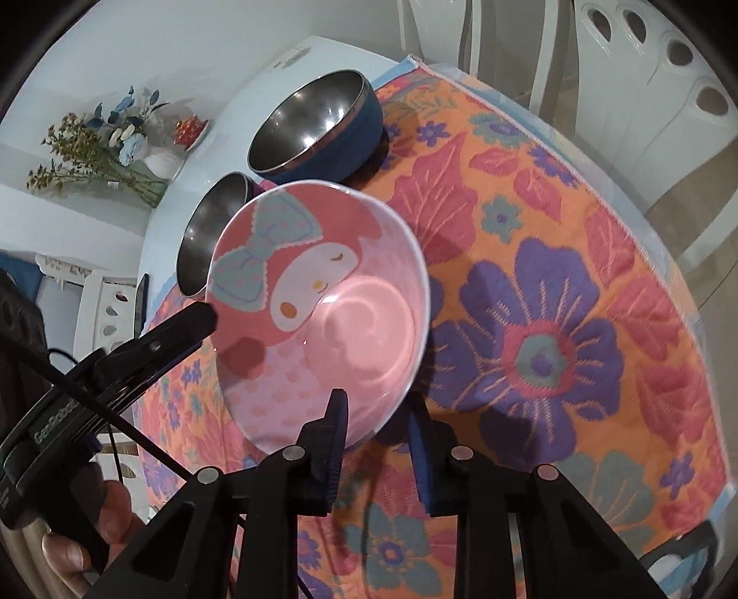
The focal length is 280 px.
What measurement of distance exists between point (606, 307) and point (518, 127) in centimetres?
14.1

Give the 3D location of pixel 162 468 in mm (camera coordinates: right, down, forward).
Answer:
(-335, 228, 322)

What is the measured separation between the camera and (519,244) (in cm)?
13.9

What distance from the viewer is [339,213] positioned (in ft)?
0.47

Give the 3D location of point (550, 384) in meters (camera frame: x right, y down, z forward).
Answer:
(0.091, 0.029, 0.122)

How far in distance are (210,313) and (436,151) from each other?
0.19 meters

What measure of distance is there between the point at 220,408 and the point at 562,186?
340mm

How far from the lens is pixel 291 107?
0.656 feet

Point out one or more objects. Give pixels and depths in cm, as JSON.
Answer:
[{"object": "red-sided steel bowl", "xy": [202, 249], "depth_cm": 24.6}, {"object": "pink bowl", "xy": [322, 314], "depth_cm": 19.5}]

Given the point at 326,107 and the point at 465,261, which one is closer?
the point at 465,261

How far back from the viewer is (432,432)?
0.299 feet

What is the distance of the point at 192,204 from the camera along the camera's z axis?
0.45 m

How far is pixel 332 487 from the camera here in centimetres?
7.4

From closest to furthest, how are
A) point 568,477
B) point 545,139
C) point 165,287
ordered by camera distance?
point 568,477
point 545,139
point 165,287

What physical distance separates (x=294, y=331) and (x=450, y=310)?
0.11m

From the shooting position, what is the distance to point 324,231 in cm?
16.0

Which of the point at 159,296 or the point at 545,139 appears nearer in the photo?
the point at 545,139

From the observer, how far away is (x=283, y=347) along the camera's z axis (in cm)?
18.7
